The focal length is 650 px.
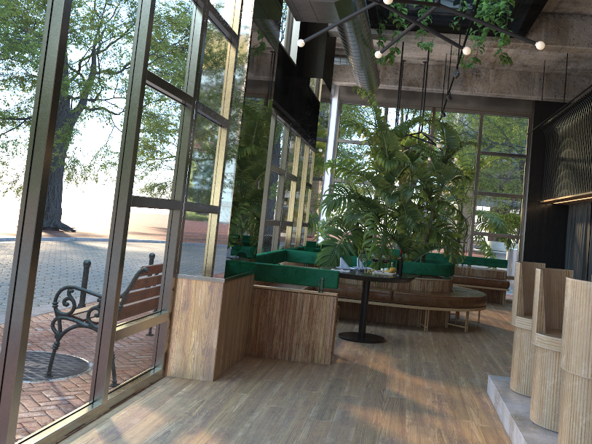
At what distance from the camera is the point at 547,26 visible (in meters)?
8.49

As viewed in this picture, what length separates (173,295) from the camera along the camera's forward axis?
5.16 m

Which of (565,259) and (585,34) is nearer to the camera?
(585,34)

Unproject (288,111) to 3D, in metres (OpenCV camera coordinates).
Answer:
(-0.10, -1.44, 8.37)

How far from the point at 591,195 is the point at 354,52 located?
4154mm

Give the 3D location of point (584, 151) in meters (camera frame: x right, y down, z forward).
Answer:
(4.41, -1.08, 9.50)

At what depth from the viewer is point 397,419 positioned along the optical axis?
4.46 metres

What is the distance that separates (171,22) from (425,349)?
4.40m

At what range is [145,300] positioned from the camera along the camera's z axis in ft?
15.6

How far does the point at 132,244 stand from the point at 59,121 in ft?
4.13

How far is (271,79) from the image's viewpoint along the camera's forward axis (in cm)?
596

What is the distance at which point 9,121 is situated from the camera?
2.98 metres

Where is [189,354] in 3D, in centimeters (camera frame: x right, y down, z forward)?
(-80, 100, 513)

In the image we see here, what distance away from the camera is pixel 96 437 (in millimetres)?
3761

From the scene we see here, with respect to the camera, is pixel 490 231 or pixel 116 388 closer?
pixel 116 388

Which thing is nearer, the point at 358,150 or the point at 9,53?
the point at 9,53

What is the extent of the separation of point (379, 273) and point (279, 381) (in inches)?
92.9

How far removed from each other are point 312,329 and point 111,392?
6.85ft

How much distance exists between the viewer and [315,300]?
5.98m

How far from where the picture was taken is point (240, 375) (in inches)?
211

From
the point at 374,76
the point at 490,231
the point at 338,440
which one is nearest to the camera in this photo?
the point at 338,440

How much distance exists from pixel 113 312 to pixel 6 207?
1277 millimetres

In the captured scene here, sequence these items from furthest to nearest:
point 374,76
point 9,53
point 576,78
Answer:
point 576,78 → point 374,76 → point 9,53
